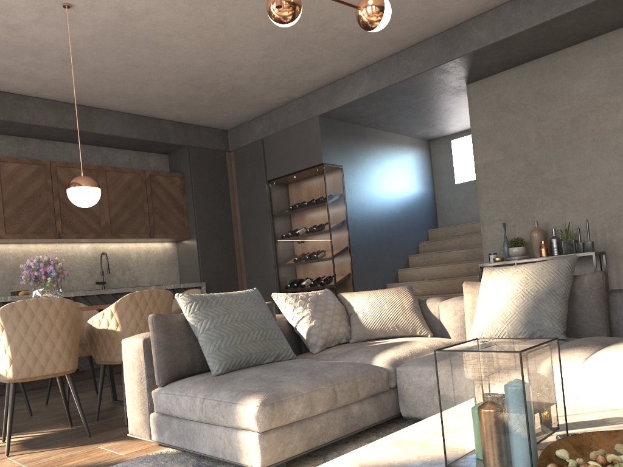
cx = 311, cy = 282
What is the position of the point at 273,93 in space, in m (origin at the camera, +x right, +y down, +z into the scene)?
(-0.44, -2.22, 6.28)

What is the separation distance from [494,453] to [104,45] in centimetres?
491

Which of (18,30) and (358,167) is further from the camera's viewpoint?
(358,167)

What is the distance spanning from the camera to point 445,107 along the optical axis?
647 centimetres

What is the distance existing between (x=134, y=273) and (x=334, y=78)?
344cm

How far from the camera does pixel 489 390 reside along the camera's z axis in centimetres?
110

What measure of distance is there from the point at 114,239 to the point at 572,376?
5559 mm

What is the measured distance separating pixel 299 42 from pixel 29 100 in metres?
2.94

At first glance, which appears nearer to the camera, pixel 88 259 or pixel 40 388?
pixel 40 388

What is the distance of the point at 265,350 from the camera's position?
271cm

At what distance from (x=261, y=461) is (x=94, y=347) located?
1885 mm

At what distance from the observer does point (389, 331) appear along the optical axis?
3.31 metres

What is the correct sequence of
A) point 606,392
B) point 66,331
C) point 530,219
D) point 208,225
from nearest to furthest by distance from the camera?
point 606,392 → point 66,331 → point 530,219 → point 208,225

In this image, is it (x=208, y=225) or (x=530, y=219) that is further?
(x=208, y=225)

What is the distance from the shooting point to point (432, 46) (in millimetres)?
5200

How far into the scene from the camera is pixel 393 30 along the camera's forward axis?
197 inches

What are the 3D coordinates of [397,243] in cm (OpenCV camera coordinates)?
(116, -53, 723)

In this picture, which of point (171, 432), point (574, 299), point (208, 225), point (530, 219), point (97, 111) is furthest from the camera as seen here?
point (208, 225)

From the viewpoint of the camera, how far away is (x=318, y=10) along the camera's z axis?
4.51 metres

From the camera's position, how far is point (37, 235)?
575 centimetres

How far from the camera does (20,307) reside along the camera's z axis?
2913 mm

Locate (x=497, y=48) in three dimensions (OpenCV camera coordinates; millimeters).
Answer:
(1694, -2137, 4897)

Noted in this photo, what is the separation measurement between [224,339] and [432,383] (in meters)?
1.00
